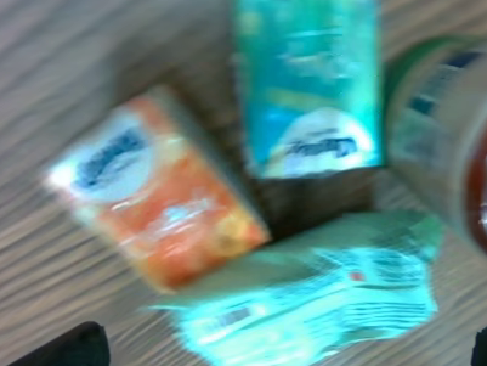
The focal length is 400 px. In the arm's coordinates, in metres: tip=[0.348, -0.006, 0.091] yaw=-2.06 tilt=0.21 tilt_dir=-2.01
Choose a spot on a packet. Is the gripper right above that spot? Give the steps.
Packet: pixel (307, 40)
Where the gripper would land: (257, 192)
Gap right in the image ≈ 0.016 m
Gap up in the image ≈ 0.066 m
Image right, in the arm's axes = (cos(yaw), sin(yaw)) = (cos(-2.06), sin(-2.06)) = (-0.470, -0.883)
Image up, in the arm's axes = (-sin(yaw), cos(yaw)) = (0.883, -0.470)
Move = gap right × image right + gap up × image up = 0.016 × (-0.470, -0.883) + 0.066 × (0.883, -0.470) = (0.051, -0.045) m
Goal = tip + move = (0.348, -0.006) + (0.051, -0.045) = (0.399, -0.051) m
Length of the move = √(0.051² + (-0.045)²) = 0.068 m
Lined up (within 0.02 m)? 0.068 ≥ 0.02, so no
